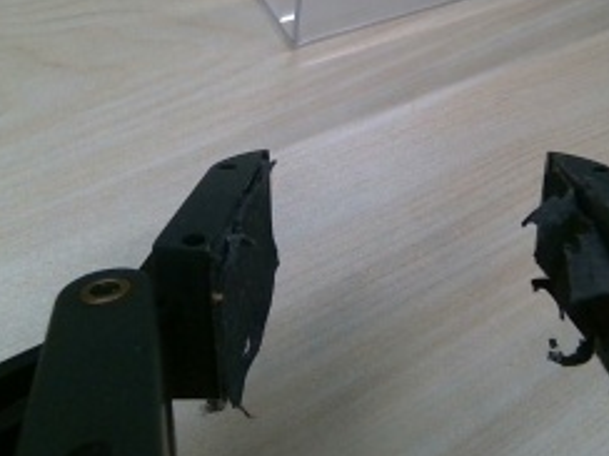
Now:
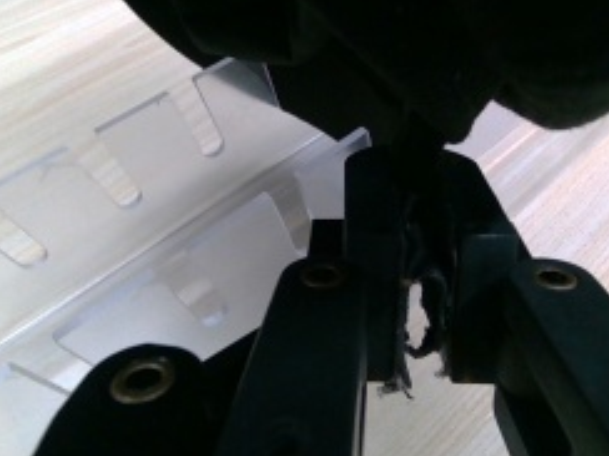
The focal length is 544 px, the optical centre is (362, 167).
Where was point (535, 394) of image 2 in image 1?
on the gripper
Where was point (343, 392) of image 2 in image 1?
on the gripper
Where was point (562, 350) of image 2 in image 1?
on the gripper
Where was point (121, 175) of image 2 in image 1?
out of view
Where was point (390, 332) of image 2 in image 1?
on the gripper
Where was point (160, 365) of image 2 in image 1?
on the gripper
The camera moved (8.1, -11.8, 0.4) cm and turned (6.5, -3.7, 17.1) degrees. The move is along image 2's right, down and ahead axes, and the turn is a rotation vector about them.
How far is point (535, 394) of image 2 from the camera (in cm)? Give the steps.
In image 1: it moves with the camera, so can't triangulate
Depth by eye ≈ 7.2 cm
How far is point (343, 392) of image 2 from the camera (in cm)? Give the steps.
In image 1: it moves with the camera, so can't triangulate
Depth by eye ≈ 5.5 cm
